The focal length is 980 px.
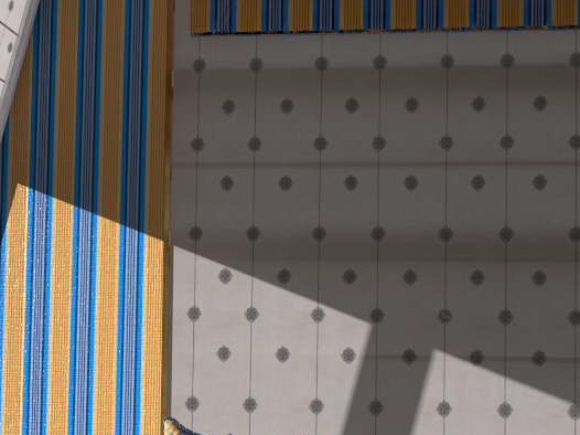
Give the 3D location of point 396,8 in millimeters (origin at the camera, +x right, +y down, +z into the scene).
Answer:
(554, -1080, 5172)

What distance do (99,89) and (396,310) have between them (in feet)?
6.51

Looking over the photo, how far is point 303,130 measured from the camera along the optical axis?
5.23m

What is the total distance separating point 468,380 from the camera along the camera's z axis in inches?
195

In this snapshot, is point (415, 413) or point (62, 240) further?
point (62, 240)

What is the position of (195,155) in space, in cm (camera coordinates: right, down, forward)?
(-50, -33, 529)

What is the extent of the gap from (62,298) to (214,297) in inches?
32.3

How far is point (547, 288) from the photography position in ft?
16.2

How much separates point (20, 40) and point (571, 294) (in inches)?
126

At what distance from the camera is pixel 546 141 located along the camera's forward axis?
5.05m

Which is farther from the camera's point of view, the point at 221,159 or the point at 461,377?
the point at 221,159

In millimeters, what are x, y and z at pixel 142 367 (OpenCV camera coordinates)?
(-778, 790, 5148)

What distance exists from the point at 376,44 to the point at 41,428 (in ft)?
8.86

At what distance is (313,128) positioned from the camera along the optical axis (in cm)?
522

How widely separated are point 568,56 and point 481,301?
1340 millimetres

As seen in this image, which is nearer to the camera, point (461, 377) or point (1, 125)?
point (461, 377)

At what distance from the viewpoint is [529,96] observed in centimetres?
509

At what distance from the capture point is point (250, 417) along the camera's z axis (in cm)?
507

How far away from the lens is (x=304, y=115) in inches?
206

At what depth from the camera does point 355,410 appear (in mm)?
4999

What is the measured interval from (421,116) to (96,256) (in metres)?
1.88
